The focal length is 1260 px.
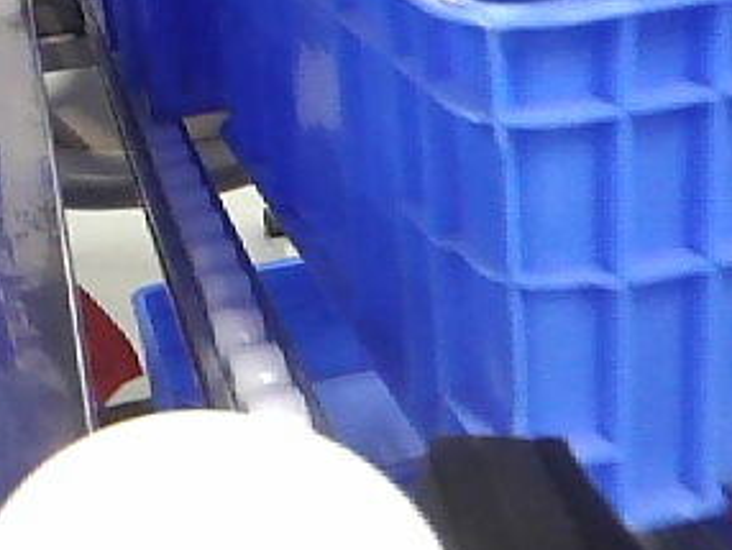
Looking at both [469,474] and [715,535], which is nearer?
[469,474]

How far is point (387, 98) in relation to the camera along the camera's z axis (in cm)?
41.1

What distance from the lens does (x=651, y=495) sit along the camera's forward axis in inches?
15.97

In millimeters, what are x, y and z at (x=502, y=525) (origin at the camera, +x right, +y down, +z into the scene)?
(10, 18, 98)

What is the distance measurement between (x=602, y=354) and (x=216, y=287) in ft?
0.658

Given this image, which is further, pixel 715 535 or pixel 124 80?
pixel 124 80

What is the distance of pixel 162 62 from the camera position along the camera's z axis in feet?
2.419

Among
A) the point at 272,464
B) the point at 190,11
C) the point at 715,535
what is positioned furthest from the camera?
the point at 190,11

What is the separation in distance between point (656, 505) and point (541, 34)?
0.155m

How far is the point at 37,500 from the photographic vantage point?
3.73 inches

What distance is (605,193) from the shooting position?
0.354m

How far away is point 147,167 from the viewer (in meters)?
0.665

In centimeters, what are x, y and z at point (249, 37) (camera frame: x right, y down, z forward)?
(-5.5, -11.4, 59.8)

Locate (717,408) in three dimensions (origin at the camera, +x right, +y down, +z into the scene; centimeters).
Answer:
(10.2, 3.8, 40.0)

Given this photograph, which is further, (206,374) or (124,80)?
(124,80)

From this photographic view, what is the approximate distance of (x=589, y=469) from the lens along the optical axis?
39.2 cm

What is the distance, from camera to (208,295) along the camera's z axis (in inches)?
20.77

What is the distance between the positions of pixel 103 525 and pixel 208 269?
0.457m

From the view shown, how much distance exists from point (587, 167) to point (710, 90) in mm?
36

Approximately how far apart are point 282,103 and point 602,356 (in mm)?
232

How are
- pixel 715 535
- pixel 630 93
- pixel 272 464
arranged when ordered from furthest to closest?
pixel 715 535 > pixel 630 93 > pixel 272 464

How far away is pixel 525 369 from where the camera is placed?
14.91 inches

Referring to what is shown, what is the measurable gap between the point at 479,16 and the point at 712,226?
92mm
